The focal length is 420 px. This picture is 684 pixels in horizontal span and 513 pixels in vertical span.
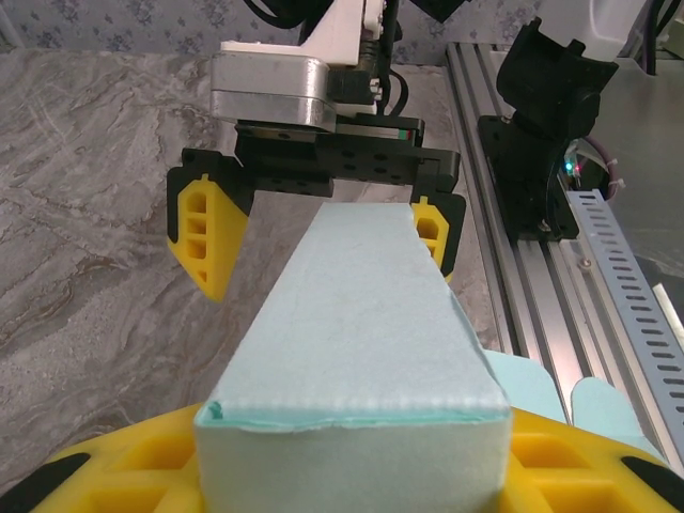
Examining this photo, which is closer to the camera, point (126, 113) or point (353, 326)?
point (353, 326)

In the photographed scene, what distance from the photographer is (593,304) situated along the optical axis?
36.7 centimetres

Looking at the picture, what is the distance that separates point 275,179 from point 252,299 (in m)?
0.145

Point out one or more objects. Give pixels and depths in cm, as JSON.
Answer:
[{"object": "paper box", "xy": [359, 321], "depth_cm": 7.4}]

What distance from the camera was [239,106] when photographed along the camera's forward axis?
0.494ft

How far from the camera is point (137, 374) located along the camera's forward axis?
0.314m

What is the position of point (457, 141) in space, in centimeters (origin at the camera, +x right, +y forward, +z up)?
(13.4, 50.8, 14.0)

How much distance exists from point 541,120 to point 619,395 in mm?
238

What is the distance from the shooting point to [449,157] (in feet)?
0.651

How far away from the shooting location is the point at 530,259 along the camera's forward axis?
1.306 feet

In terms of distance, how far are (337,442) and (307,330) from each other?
0.022 m

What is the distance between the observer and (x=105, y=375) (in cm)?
31.2

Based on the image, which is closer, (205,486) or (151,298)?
(205,486)

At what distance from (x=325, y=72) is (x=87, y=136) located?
46.3 centimetres

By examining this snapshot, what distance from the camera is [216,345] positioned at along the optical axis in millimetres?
331

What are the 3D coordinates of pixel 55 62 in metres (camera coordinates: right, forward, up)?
(-0.419, 0.595, 0.279)

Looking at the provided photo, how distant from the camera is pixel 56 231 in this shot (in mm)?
398

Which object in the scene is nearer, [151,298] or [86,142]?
[151,298]
